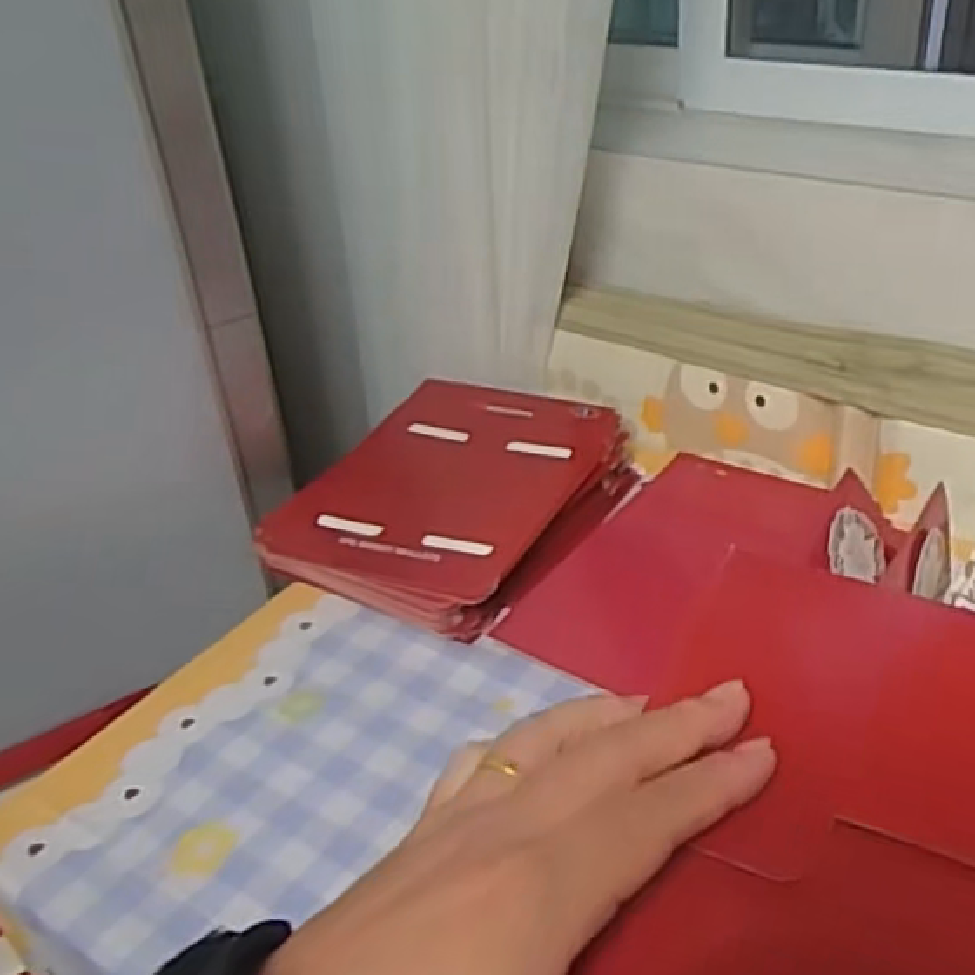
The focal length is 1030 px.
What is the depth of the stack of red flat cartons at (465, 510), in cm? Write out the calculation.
Edges: (255, 545), (625, 430)
Actual span ~ 31.3 cm
Span in the image = sqrt((625 - 255)**2 + (545 - 430)**2) = 387 px
Distance = focal length * actual span / span in the image = 1030 * 31.3 / 387 = 83.3 cm
